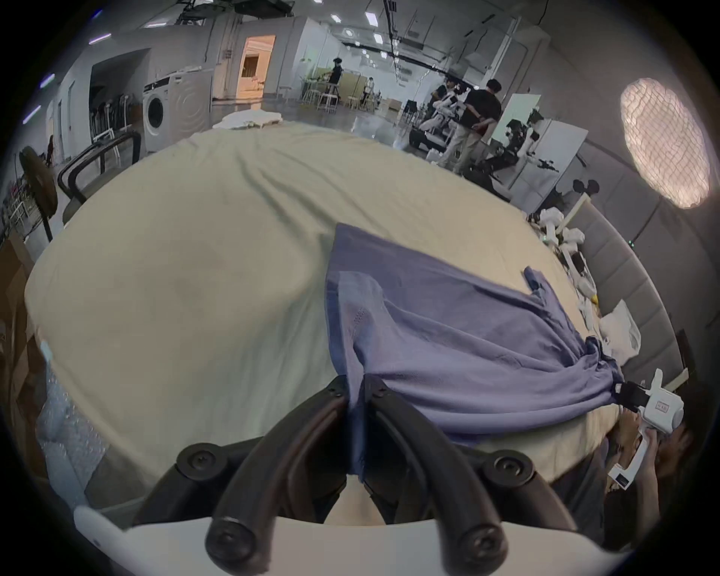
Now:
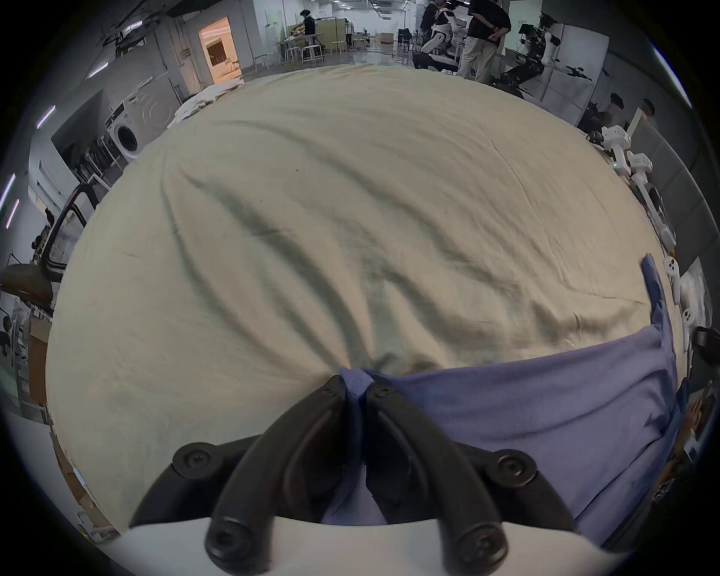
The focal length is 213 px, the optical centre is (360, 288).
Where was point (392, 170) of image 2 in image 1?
[377, 212]
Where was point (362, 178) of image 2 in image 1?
[365, 212]
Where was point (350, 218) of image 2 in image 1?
[360, 223]
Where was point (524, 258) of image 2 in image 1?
[426, 252]
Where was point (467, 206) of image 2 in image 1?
[405, 231]
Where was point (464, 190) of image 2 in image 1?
[406, 226]
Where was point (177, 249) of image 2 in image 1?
[274, 209]
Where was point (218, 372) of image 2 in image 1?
[302, 253]
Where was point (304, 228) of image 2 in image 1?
[342, 221]
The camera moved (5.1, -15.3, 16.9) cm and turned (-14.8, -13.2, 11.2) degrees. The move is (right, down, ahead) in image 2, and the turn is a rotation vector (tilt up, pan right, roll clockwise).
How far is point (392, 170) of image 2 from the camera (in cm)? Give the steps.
Same point in image 1: (377, 212)
Lens distortion: too large to triangulate
Estimated depth ≈ 15.3 cm
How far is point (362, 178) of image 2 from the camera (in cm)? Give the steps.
Same point in image 1: (365, 212)
Lens distortion: too large to triangulate
Estimated depth ≈ 14.8 cm
